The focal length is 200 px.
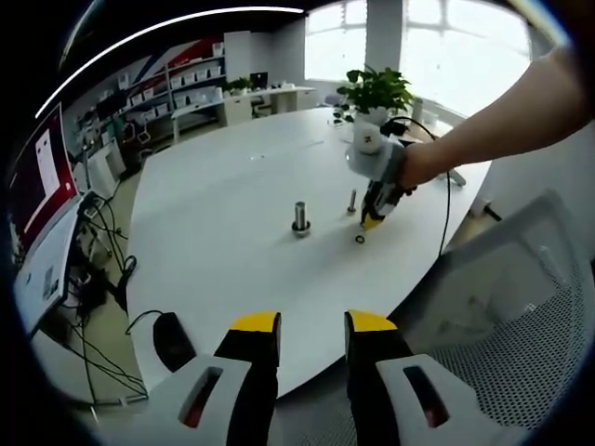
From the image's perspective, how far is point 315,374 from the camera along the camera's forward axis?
8.08 inches

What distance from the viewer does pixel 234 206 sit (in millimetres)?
447

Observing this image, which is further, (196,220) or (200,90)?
(200,90)

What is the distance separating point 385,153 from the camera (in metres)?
0.24

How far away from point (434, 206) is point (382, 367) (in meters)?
0.52

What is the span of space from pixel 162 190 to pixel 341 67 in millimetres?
3873

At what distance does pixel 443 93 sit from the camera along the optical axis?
1617 mm

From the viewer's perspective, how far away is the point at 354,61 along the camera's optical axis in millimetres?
2543

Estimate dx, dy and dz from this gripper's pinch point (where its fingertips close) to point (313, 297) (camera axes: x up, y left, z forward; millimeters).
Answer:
(-60, -11, 165)

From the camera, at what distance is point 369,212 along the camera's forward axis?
0.35 m

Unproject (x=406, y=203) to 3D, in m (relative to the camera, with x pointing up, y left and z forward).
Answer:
(0.057, -0.251, 0.456)

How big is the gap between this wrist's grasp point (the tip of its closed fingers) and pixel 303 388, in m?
0.18

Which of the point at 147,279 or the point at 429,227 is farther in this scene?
the point at 429,227

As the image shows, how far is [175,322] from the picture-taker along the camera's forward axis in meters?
0.23

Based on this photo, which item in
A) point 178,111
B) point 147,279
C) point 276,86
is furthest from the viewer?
point 276,86

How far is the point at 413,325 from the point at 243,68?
606.0 centimetres

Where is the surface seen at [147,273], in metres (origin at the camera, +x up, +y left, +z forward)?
(-0.099, 0.337, 0.301)

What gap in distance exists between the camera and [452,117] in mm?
1683

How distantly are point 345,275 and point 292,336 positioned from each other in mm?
133

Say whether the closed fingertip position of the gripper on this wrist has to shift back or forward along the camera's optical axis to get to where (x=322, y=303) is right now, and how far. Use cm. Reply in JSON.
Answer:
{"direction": "forward", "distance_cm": 15.8}

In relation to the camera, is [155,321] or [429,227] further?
[429,227]

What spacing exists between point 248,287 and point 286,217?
0.17 m

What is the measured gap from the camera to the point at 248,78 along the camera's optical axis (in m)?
2.89

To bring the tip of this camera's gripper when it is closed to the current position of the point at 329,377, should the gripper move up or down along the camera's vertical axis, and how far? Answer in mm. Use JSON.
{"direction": "down", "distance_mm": 151}

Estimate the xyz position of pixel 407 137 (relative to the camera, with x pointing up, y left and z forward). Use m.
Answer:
(0.464, -0.522, 0.865)

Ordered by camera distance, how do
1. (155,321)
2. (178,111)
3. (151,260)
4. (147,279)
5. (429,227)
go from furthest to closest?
1. (178,111)
2. (429,227)
3. (151,260)
4. (147,279)
5. (155,321)

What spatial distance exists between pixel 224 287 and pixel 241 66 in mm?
5916
